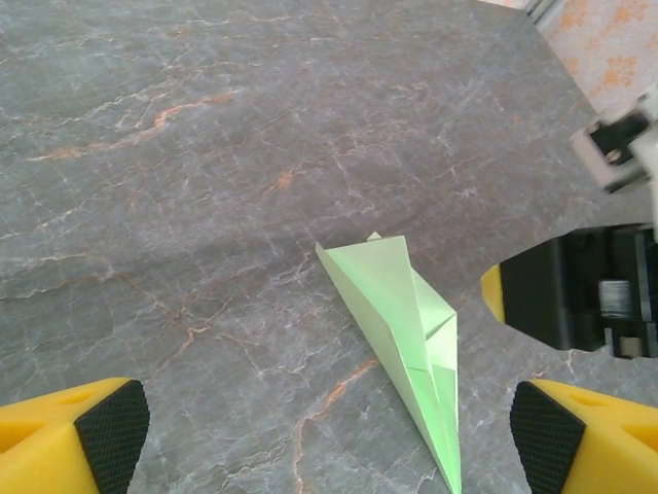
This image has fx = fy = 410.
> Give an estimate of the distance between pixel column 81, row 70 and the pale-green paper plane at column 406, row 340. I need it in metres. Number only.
0.339
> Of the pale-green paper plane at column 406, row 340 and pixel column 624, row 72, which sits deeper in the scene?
pixel column 624, row 72
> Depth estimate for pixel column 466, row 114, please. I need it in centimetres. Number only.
50.0
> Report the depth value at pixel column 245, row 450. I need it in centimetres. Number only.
24.7
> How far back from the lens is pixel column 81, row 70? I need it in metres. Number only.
0.330
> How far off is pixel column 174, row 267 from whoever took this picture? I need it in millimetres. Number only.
283
